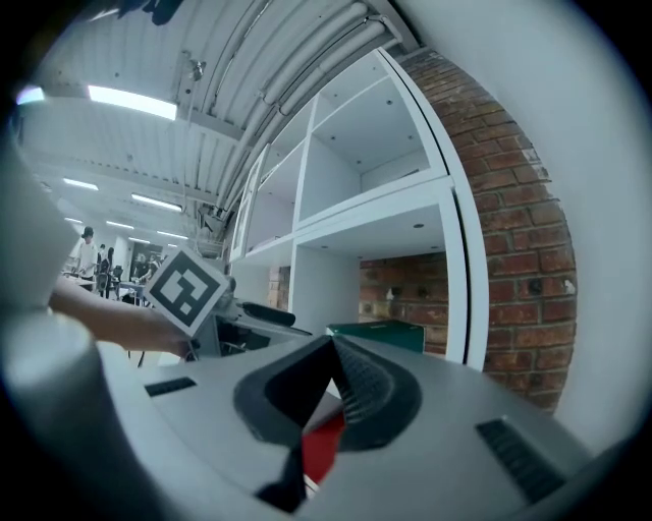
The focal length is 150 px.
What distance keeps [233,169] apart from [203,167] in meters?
1.08

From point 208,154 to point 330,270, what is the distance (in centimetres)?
280.3

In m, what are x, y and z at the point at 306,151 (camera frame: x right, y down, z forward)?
(-0.061, -0.291, 0.362)

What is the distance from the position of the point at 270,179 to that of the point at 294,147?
0.33m

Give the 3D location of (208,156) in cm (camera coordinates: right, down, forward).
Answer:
(-186.8, -159.8, 175.6)

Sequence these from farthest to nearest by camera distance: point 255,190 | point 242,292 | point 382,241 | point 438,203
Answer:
point 242,292, point 255,190, point 382,241, point 438,203

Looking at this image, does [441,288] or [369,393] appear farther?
[441,288]

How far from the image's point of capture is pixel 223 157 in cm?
183.0

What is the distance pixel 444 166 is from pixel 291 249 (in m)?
0.39

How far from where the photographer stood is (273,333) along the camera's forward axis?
0.15 meters

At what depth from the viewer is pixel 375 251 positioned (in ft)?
1.10

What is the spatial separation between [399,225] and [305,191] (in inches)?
9.21

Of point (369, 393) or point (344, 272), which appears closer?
point (369, 393)

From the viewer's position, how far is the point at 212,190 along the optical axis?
2.65m

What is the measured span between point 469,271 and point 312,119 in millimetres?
568

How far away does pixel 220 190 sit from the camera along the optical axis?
207.5 cm

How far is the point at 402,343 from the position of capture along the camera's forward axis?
221 millimetres

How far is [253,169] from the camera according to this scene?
84.3 cm

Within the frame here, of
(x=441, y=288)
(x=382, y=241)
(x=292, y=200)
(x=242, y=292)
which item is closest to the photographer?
(x=382, y=241)

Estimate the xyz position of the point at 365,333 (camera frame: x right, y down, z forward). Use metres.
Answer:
(0.057, 0.117, 0.224)

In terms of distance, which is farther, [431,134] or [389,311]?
[389,311]

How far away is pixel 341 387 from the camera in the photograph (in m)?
0.09

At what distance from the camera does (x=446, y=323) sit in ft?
1.08
